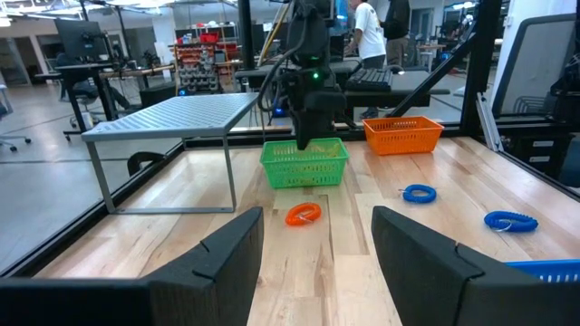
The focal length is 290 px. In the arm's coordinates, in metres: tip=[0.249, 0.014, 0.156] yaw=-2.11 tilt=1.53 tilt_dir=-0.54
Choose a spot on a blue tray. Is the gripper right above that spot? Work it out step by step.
Blue tray: pixel (553, 271)
Spot straight below the gripper: below the image
Offset right in the image ≈ 0.191 m
Offset up in the image ≈ 0.091 m
Image right, in the arm's axes = (cos(yaw), sin(yaw)) = (cos(-2.11), sin(-2.11)) = (-0.513, -0.858)
Image up, in the arm's axes = (-sin(yaw), cos(yaw)) = (0.858, -0.513)
Move = offset right × image right + offset up × image up = 0.191 × (-0.513, -0.858) + 0.091 × (0.858, -0.513) = (-0.020, -0.211) m
Target = tip + move = (0.249, 0.014) + (-0.020, -0.211) = (0.229, -0.197) m
Length of the move = √((-0.020)² + (-0.211)²) = 0.212 m
Lined up (within 0.02 m)? 0.212 ≥ 0.02, so no
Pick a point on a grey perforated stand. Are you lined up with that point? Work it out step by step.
Grey perforated stand: pixel (202, 116)
Spot straight below the gripper: below the image
Offset right in the image ≈ -0.161 m
Offset up in the image ≈ 0.380 m
Image right, in the arm's axes = (cos(yaw), sin(yaw)) = (cos(-2.11), sin(-2.11)) = (-0.513, -0.858)
Image up, in the arm's axes = (-sin(yaw), cos(yaw)) = (0.858, -0.513)
Move = offset right × image right + offset up × image up = -0.161 × (-0.513, -0.858) + 0.380 × (0.858, -0.513) = (0.409, -0.057) m
Target = tip + move = (0.249, 0.014) + (0.409, -0.057) = (0.658, -0.043) m
Length of the move = √(0.409² + (-0.057)²) = 0.413 m
Lined up (within 0.02 m)? 0.413 ≥ 0.02, so no
